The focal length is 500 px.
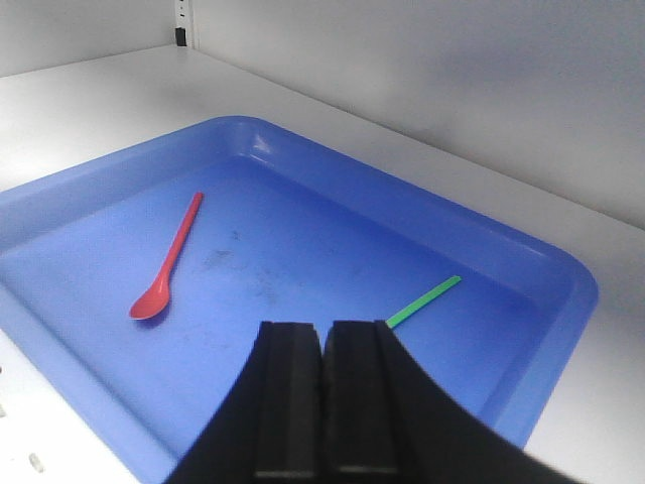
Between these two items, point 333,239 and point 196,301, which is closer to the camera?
point 196,301

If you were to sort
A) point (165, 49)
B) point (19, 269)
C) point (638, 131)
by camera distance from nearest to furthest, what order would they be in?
point (19, 269)
point (638, 131)
point (165, 49)

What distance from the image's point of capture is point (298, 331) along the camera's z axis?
0.367 ft

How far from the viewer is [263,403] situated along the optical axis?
0.084 m

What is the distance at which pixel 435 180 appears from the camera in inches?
17.44

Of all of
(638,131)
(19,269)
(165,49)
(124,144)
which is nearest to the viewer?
(19,269)

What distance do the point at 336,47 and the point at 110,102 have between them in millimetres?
244

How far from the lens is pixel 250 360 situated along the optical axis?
9.9 centimetres

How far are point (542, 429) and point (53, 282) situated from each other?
27.6cm

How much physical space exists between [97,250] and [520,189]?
1.138 ft

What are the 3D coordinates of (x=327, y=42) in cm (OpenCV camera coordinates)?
(0.5, -19.9, 54.3)

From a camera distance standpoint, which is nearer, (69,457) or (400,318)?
(69,457)

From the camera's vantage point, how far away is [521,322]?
0.299 meters

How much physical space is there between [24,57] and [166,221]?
1.185 ft

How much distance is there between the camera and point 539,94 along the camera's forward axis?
42.2cm

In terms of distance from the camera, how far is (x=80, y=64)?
0.601 metres

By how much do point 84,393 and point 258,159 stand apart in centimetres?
26.0

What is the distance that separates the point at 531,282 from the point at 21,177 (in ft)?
1.235

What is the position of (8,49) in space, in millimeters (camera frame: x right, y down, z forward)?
(-343, -193, 548)

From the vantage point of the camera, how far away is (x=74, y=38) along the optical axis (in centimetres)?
59.6

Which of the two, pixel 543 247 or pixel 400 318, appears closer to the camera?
pixel 400 318

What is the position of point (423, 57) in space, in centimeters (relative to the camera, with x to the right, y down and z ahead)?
(9.7, -16.0, 47.7)

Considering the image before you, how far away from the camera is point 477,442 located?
0.230ft
